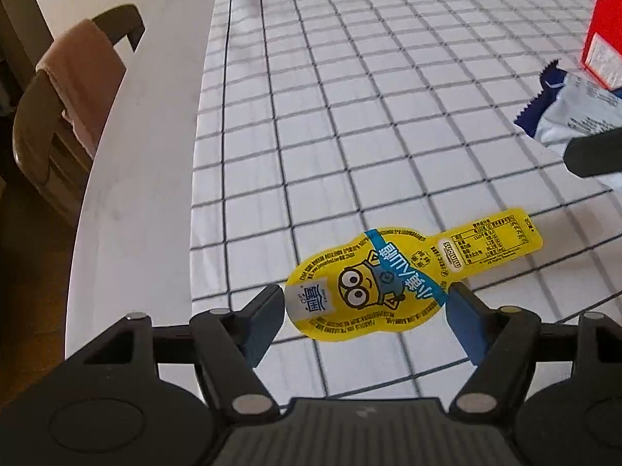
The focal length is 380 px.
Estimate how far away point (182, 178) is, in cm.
29.0
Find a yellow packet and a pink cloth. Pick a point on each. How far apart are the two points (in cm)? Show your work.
Yellow packet: pixel (390, 278), depth ≈ 15.4 cm
Pink cloth: pixel (83, 66), depth ≈ 48.7 cm
Gap in the image plane ≈ 55.3 cm
Depth gap = 48.7 − 15.4 = 33.3 cm
Straight-line distance = √(gap in the image plane² + depth gap²) = √(55.3² + 33.3²) = 64.6 cm
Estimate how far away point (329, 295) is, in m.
0.151
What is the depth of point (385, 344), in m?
0.203
